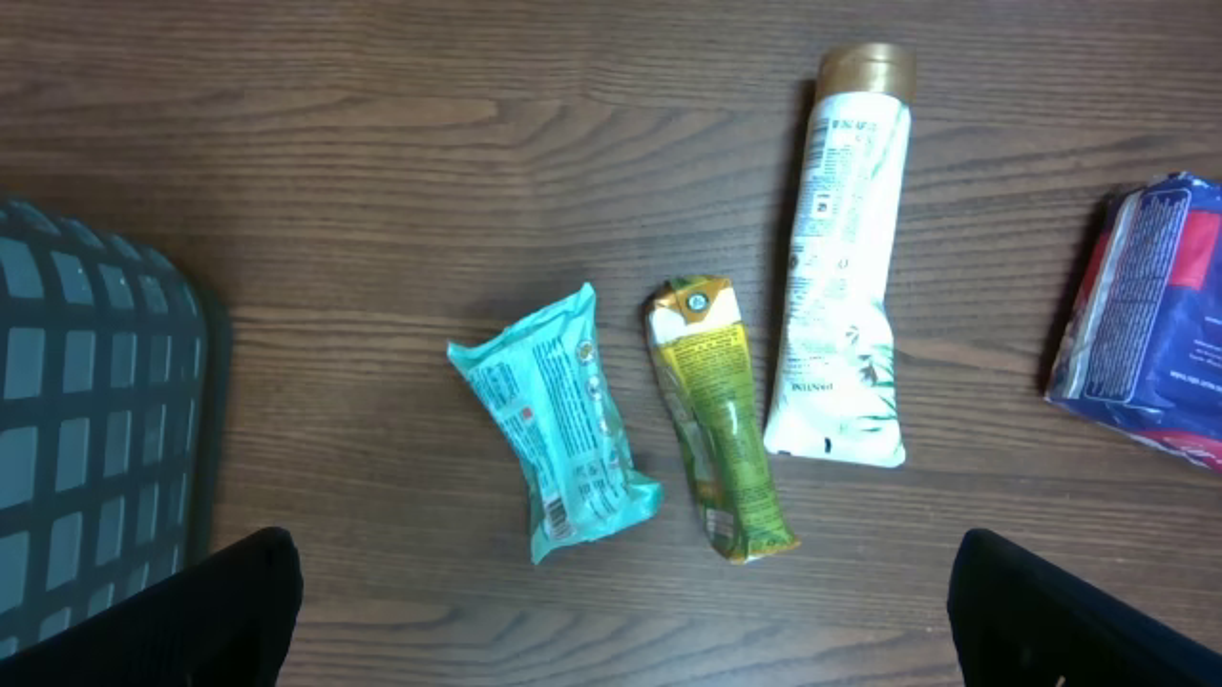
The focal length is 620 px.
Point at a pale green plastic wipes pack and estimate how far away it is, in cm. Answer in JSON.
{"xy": [531, 373], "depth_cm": 31.6}
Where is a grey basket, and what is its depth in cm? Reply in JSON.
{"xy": [104, 313], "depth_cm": 24.1}
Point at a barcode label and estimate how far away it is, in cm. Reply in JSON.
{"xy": [558, 516], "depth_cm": 31.9}
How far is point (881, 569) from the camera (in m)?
0.34
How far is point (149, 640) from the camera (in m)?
0.07
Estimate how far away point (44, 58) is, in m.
0.35
